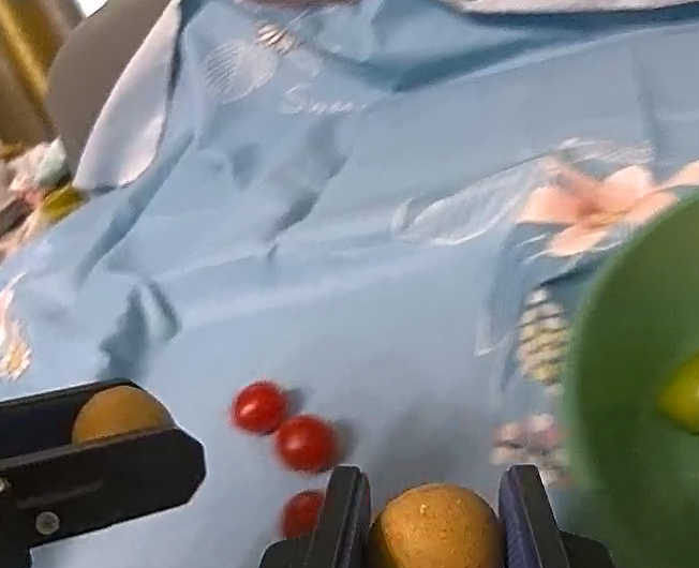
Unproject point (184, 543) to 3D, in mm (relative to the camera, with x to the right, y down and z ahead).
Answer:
(-81, 122, 293)

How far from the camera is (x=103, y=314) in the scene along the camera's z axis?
0.446m

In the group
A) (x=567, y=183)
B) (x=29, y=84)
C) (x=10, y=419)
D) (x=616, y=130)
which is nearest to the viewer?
(x=10, y=419)

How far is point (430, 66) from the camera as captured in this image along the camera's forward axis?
1.942 ft

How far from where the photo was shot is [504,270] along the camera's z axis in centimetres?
32.3

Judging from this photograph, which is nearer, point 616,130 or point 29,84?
point 616,130

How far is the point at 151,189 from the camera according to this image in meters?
0.641

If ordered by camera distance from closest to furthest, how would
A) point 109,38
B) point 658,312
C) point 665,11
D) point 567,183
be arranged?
point 658,312 → point 567,183 → point 665,11 → point 109,38

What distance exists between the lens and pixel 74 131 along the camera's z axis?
2.576ft

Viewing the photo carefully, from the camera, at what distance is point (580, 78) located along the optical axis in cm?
48.0

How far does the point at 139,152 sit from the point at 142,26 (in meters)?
0.149

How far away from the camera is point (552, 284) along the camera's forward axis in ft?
0.917

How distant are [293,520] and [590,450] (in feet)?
0.439

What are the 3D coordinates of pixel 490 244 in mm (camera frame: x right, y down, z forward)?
(76, -21, 351)

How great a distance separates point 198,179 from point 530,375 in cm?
45.5

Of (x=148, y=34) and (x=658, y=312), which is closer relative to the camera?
(x=658, y=312)

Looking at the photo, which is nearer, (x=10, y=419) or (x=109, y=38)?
(x=10, y=419)

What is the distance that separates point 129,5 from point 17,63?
0.641m

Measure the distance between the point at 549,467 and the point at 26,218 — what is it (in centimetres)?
81.9

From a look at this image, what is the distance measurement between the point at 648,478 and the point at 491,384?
0.097 metres

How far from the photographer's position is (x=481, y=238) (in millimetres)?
357

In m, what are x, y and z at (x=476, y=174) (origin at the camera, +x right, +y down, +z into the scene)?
(0.083, -0.073, 0.429)

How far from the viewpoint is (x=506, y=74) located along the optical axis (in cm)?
55.4
